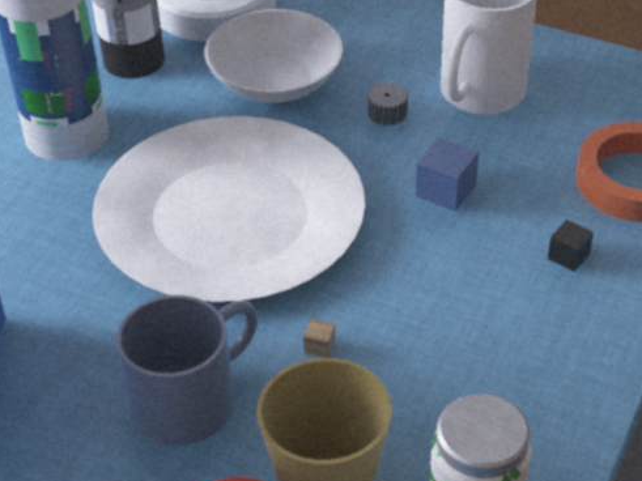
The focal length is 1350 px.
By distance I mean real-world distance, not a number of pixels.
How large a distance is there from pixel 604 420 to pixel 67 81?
533 mm

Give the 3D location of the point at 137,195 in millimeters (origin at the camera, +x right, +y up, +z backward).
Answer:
(-158, 39, -1172)

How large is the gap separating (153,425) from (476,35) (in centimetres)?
46.3

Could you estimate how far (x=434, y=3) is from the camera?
138.5cm

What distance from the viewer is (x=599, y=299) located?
1.084m

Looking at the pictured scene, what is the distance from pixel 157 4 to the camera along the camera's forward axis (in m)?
1.279

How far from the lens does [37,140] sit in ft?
3.975

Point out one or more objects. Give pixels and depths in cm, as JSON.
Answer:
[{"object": "plate", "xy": [228, 208], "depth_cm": 116.6}, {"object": "gear", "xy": [387, 103], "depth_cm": 123.5}, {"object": "cube", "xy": [319, 339], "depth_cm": 103.5}]

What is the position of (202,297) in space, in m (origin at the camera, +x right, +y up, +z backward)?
(-0.094, -0.045, -1.074)

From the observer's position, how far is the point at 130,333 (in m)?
0.985

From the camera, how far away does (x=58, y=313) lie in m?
1.089

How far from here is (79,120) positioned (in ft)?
3.929

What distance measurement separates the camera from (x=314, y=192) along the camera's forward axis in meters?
1.173

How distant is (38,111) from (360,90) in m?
0.301

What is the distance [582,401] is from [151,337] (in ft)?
1.077
